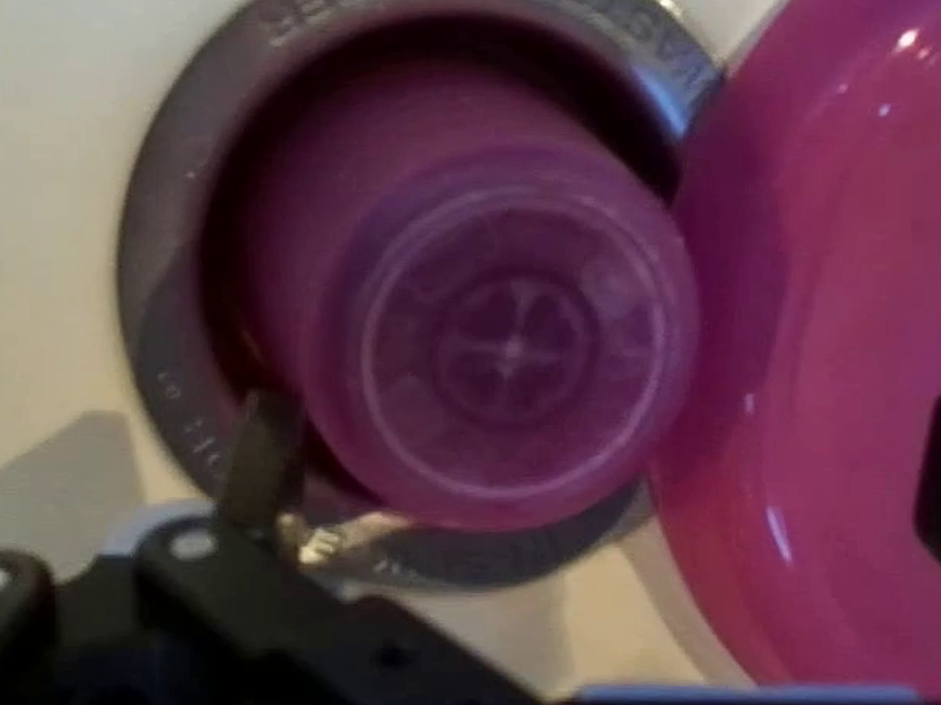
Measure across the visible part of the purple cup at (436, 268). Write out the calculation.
True span: about 7.9 cm
Edges: (288, 120), (639, 471)
Apparent span = sqrt((639 - 288)^2 + (471 - 120)^2) = 496 px
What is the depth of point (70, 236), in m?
0.18
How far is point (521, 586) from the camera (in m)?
0.21
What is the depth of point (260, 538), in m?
0.12
